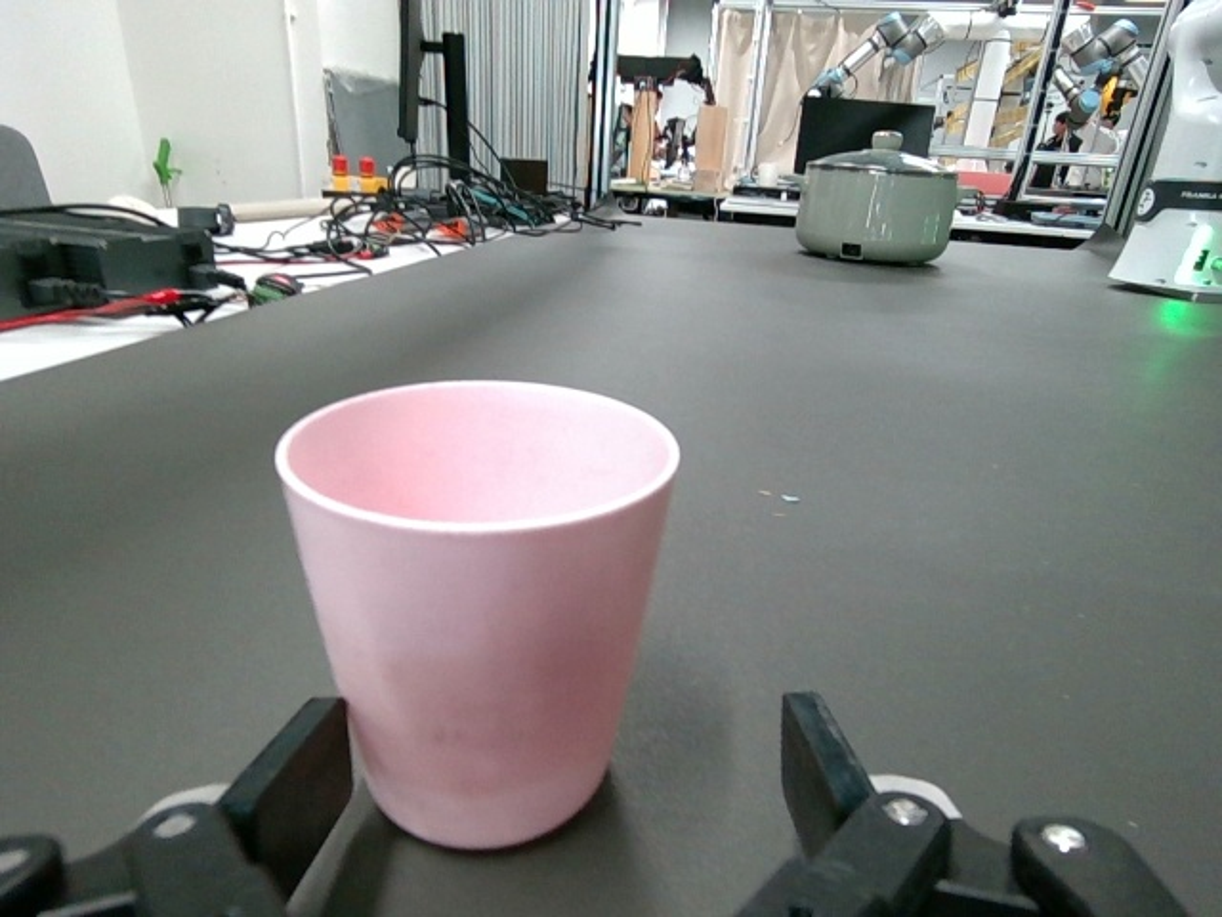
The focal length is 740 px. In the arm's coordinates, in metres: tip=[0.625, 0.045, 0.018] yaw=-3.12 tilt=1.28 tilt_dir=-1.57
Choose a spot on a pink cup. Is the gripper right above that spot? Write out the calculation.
Pink cup: pixel (464, 629)
Where the gripper would land: (569, 787)
Error right in the image: about -0.017 m
Error up in the image: about -0.030 m, ignoring height (the point only appears above the landing spot because of the viewpoint)
Image right, in the arm's axes = (cos(yaw), sin(yaw)) = (cos(-3.12), sin(-3.12)) = (-1.000, -0.022)
Image up, in the arm's axes = (-sin(yaw), cos(yaw)) = (0.022, -1.000)
Move = error right * image right + error up * image up = -0.017 * (-1.000, -0.022) + (-0.030) * (0.022, -1.000) = (0.016, 0.030) m
Goal = tip + move = (0.625, 0.045) + (0.016, 0.030) = (0.641, 0.075) m
Length of the move = sqrt(0.016^2 + 0.030^2) = 0.034 m
Lined up (within 0.02 m)? 0.034 >= 0.02, so no
